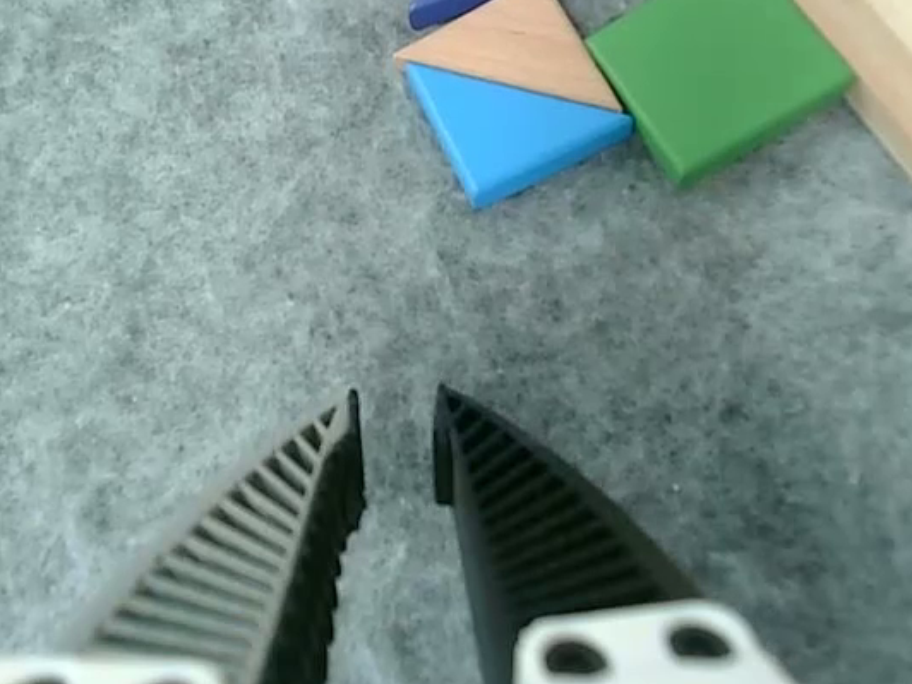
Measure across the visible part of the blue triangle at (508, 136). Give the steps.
True span ≈ 2.2 cm
Edges: (493, 202), (520, 90)
Apparent span = sqrt((520 - 493)^2 + (202 - 90)^2) = 115 px
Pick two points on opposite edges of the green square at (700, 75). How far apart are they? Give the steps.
True span ≈ 3.6 cm
Edges: (634, 117), (801, 12)
Apparent span = sqrt((801 - 634)^2 + (117 - 12)^2) = 197 px
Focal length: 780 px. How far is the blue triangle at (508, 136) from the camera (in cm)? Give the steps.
Distance from the camera = focal length * true span / apparent span = 780 * 2.2 / 115 = 14.9 cm
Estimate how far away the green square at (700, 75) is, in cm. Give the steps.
Distance from the camera = focal length * true span / apparent span = 780 * 3.6 / 197 = 14.3 cm
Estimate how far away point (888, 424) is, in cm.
13.8
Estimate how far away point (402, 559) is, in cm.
14.2
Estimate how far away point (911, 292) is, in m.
0.14
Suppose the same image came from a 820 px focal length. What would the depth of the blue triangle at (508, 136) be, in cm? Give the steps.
Distance from the camera = focal length * true span / apparent span = 820 * 2.2 / 115 = 15.7 cm
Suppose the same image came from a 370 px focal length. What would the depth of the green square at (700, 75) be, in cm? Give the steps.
Distance from the camera = focal length * true span / apparent span = 370 * 3.6 / 197 = 6.8 cm
